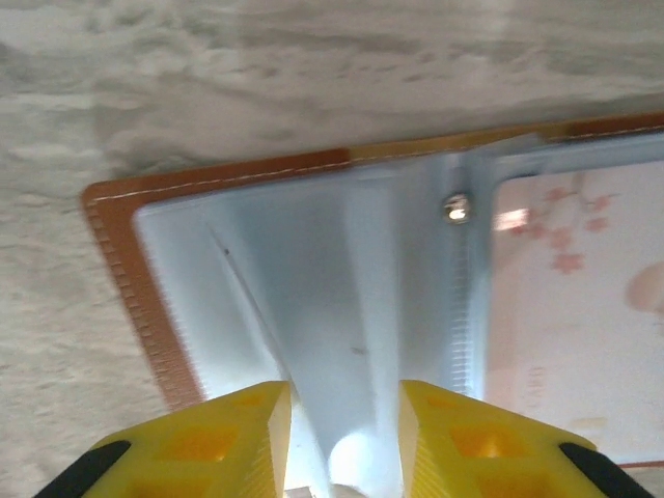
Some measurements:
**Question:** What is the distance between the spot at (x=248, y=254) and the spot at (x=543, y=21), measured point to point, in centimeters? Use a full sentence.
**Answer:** distance from the spot at (x=248, y=254) to the spot at (x=543, y=21) is roughly 8 cm

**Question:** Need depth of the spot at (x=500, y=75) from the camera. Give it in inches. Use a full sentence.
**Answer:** From the viewpoint of this photo, the spot at (x=500, y=75) is 3 in away.

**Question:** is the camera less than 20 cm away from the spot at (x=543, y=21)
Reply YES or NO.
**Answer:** YES

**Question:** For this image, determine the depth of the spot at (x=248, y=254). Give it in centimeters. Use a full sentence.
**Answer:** The camera is separated from the spot at (x=248, y=254) by 10 cm.

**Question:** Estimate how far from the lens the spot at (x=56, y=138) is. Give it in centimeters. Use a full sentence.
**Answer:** The distance from the camera to the spot at (x=56, y=138) is 9 cm.

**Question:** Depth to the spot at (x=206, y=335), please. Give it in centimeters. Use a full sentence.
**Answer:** The distance between the lens and the spot at (x=206, y=335) is 11 cm.

